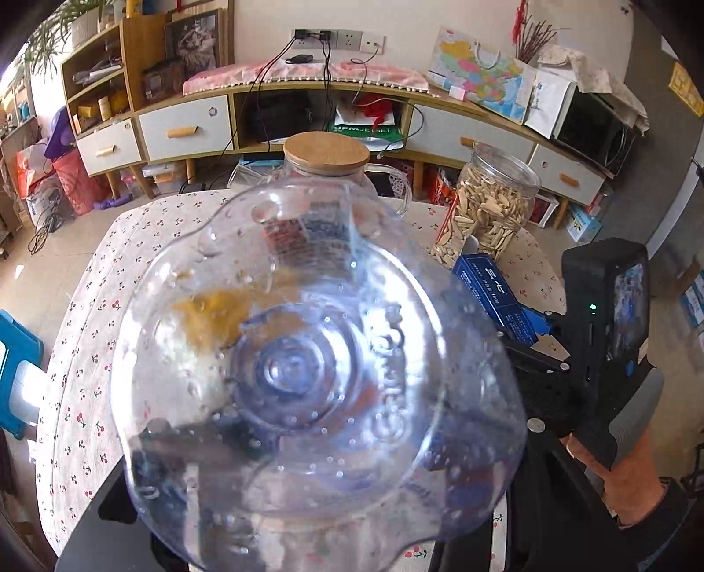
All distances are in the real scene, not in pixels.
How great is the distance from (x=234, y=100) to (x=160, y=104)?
28.4 cm

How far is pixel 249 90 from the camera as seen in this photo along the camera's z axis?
0.60 meters

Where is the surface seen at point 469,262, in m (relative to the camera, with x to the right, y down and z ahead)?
(0.123, -0.029, 0.253)

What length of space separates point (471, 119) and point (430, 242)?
2.103 feet

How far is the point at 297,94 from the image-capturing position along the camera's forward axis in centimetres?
72.2

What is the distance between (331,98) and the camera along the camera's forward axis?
700mm

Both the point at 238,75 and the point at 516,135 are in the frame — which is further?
the point at 516,135

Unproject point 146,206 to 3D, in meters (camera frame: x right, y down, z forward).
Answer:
(-0.351, -0.148, 0.363)

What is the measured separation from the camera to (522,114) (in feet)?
2.35

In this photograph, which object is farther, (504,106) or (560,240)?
(560,240)

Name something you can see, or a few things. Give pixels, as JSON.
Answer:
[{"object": "empty plastic bottle", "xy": [304, 370]}]

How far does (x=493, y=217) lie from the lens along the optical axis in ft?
0.82

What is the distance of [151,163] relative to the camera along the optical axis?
74.0 cm

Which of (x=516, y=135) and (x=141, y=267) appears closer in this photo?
(x=141, y=267)

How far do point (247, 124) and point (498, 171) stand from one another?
816 mm

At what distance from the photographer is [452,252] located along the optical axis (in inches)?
12.27

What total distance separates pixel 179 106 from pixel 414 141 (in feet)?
2.55

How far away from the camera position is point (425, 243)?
1.149 ft
